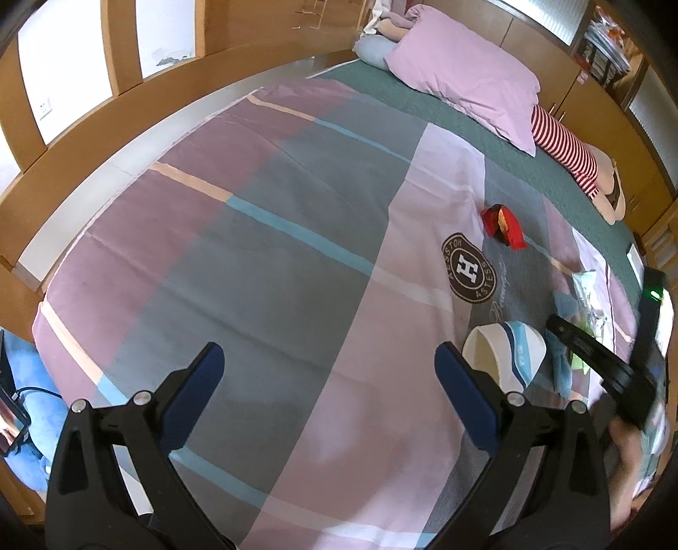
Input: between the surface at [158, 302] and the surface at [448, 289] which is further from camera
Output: The surface at [448, 289]
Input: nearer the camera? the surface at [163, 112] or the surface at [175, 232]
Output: The surface at [175, 232]
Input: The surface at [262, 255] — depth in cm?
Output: 21.6 centimeters
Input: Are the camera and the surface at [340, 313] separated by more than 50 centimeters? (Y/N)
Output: N
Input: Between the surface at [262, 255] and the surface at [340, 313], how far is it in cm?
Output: 8.1 centimeters
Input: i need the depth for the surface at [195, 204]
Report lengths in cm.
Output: 22.9 centimeters
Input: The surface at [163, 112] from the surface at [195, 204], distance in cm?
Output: 17.2 centimeters
